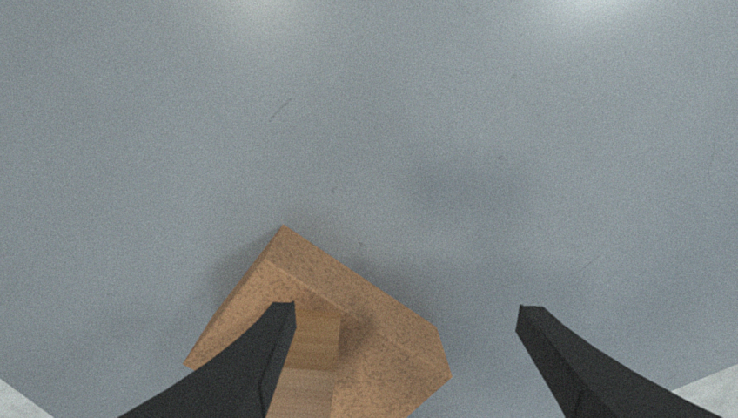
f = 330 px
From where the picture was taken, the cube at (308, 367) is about 121 mm away.
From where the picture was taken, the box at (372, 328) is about 155 mm away.
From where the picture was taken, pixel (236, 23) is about 144 mm away.
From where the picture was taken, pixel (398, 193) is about 173 mm away.
